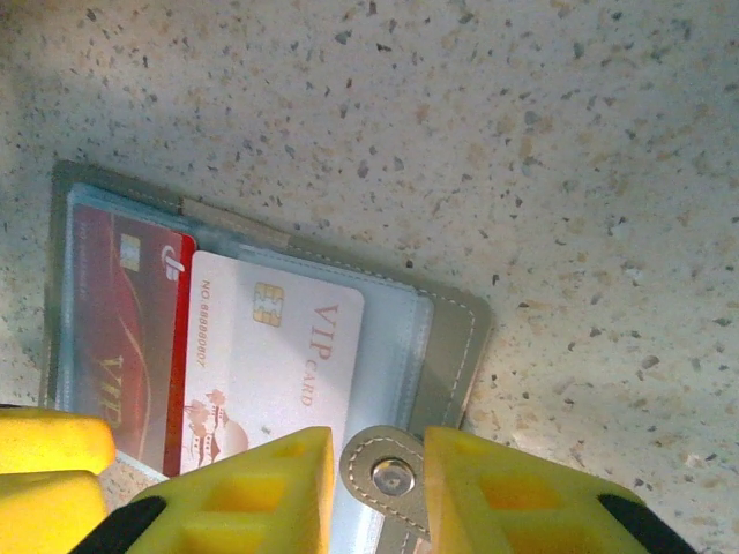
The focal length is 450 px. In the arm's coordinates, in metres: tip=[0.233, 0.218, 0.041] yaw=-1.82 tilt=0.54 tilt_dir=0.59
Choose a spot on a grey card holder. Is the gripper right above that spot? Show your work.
Grey card holder: pixel (422, 383)
Where the gripper would land: (422, 401)
Error right in the image ~ 0.000 m
Error up in the image ~ 0.005 m
Image right, in the arm's axes = (cos(yaw), sin(yaw)) = (cos(-1.82), sin(-1.82)) = (-0.247, -0.969)
Image up, in the arm's axes = (-sin(yaw), cos(yaw)) = (0.969, -0.247)
Move = error right * image right + error up * image up = 0.000 * (-0.247, -0.969) + 0.005 * (0.969, -0.247) = (0.005, -0.001) m
Goal = tip + move = (0.233, 0.218) + (0.005, -0.001) = (0.238, 0.217) m
Distance to move = sqrt(0.005**2 + (-0.001)**2) = 0.005 m
Lined up (within 0.02 m)? 0.005 < 0.02, so yes
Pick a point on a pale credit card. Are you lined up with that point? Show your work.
Pale credit card: pixel (273, 334)
Where the gripper would land: (422, 401)
Error right in the image ~ -0.042 m
Error up in the image ~ 0.016 m
Image right, in the arm's axes = (cos(yaw), sin(yaw)) = (cos(-1.82), sin(-1.82)) = (-0.247, -0.969)
Image up, in the arm's axes = (-sin(yaw), cos(yaw)) = (0.969, -0.247)
Move = error right * image right + error up * image up = -0.042 * (-0.247, -0.969) + 0.016 * (0.969, -0.247) = (0.026, 0.037) m
Goal = tip + move = (0.233, 0.218) + (0.026, 0.037) = (0.259, 0.255) m
Distance to move = sqrt(0.026**2 + 0.037**2) = 0.045 m
Lined up (within 0.02 m)? 0.045 >= 0.02, so no
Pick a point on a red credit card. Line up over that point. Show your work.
Red credit card: pixel (132, 262)
Where the gripper would land: (422, 401)
Error right in the image ~ -0.098 m
Error up in the image ~ 0.036 m
Image right, in the arm's axes = (cos(yaw), sin(yaw)) = (cos(-1.82), sin(-1.82)) = (-0.247, -0.969)
Image up, in the arm's axes = (-sin(yaw), cos(yaw)) = (0.969, -0.247)
Move = error right * image right + error up * image up = -0.098 * (-0.247, -0.969) + 0.036 * (0.969, -0.247) = (0.059, 0.086) m
Goal = tip + move = (0.233, 0.218) + (0.059, 0.086) = (0.292, 0.304) m
Distance to move = sqrt(0.059**2 + 0.086**2) = 0.104 m
Lined up already (within 0.02 m)? 0.104 >= 0.02, so no
